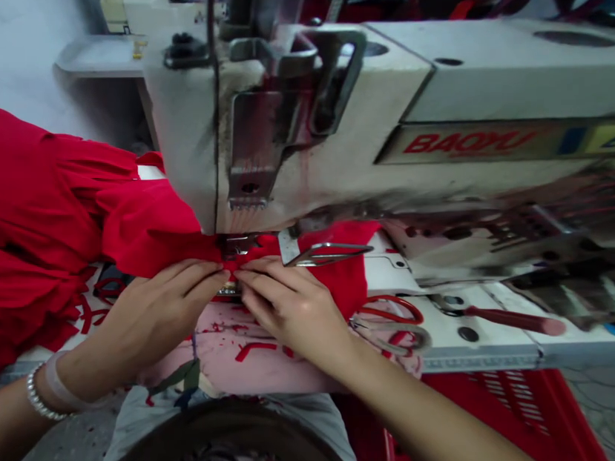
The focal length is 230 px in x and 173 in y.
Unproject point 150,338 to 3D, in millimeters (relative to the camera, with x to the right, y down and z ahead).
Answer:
(-106, 103, 131)

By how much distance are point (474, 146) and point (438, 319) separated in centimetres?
37.4

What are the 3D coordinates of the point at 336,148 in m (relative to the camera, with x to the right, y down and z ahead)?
(0.009, -0.042, 0.106)

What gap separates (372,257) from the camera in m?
0.313

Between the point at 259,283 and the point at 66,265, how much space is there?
0.272 meters

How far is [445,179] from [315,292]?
12.2 cm

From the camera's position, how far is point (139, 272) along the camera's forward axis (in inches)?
6.45

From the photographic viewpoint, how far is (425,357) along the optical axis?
0.363 meters

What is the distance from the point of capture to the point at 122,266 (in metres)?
0.163

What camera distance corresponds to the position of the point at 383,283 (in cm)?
29.3

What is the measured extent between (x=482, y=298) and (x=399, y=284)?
0.223 meters

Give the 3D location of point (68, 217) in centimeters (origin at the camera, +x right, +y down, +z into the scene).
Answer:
(-29.7, -2.7, 21.5)

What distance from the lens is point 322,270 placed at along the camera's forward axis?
0.264 meters

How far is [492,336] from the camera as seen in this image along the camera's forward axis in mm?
416

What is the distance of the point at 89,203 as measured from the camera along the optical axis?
0.249 metres

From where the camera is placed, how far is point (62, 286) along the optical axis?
0.175 metres

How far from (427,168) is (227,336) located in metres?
0.283
